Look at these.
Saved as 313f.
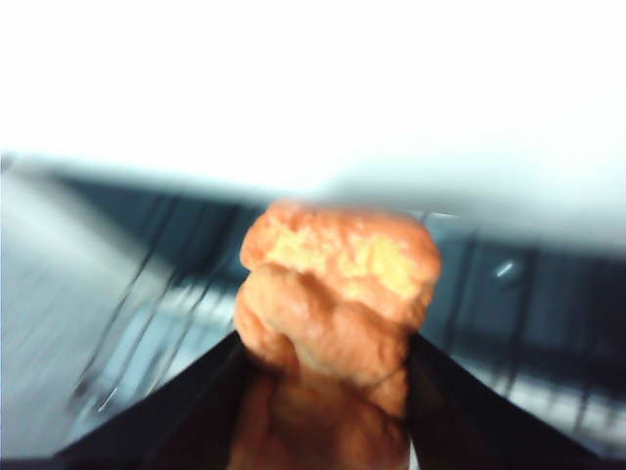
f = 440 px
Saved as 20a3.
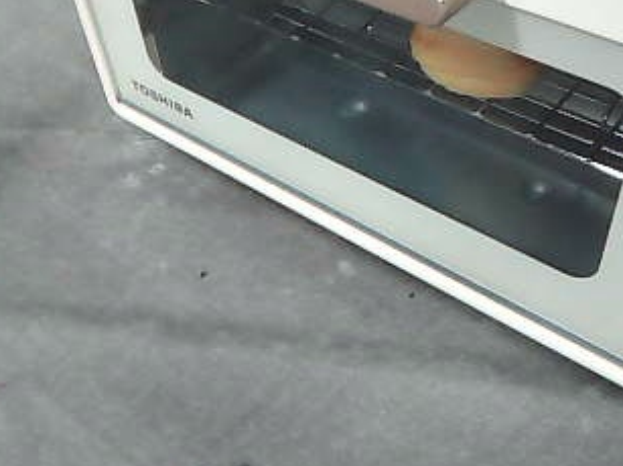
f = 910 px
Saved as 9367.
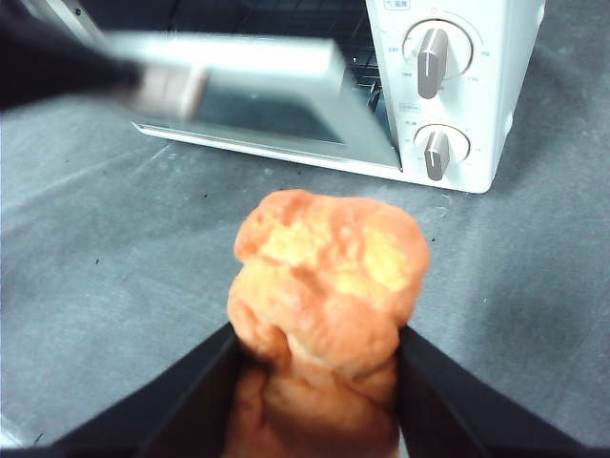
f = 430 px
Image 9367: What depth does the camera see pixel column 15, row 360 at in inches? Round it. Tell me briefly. Estimated at 16 inches.
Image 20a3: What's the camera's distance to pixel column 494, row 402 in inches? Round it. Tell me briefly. Somewhere near 15 inches.
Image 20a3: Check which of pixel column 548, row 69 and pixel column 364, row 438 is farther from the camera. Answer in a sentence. Pixel column 364, row 438 sits farther back.
